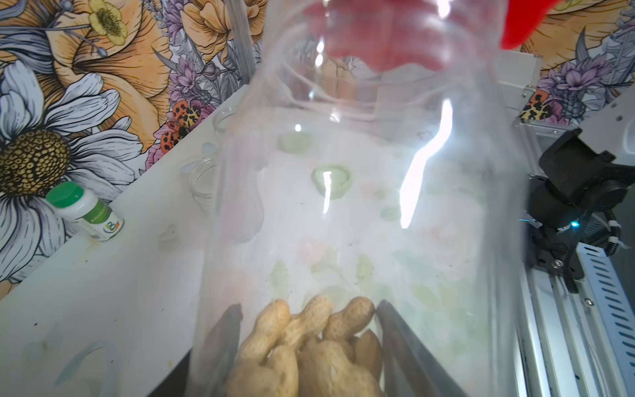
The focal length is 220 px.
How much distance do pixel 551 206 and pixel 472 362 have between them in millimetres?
247

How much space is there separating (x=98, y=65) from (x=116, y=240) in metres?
0.29

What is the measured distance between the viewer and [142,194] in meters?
0.47

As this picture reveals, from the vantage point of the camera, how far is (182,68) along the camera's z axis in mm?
546

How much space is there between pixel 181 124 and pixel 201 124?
52 millimetres

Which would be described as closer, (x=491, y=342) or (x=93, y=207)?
(x=491, y=342)

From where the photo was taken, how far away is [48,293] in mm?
349

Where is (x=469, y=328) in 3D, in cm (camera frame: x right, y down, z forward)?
(20.8, 16.7, 29.1)

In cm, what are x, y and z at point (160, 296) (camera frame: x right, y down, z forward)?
(-22.9, 15.0, 34.0)

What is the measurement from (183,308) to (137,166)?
0.34m

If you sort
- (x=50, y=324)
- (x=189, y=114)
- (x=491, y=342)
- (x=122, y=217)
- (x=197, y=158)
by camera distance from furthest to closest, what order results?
(x=189, y=114)
(x=197, y=158)
(x=122, y=217)
(x=50, y=324)
(x=491, y=342)

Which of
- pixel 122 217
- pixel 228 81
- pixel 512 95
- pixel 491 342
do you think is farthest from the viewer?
pixel 228 81

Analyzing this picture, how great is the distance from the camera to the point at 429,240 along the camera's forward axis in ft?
1.14

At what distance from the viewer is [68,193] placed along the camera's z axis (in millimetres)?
337

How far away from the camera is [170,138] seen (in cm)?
56.3

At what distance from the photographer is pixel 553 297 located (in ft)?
1.06

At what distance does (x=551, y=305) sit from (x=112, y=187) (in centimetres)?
78.8

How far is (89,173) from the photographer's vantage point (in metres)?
0.42

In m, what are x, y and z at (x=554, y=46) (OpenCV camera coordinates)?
(0.516, -0.287, 0.470)

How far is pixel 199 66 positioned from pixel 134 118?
0.724ft

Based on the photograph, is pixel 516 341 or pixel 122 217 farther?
pixel 122 217

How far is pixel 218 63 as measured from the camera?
0.65 m

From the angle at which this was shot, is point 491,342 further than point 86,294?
No
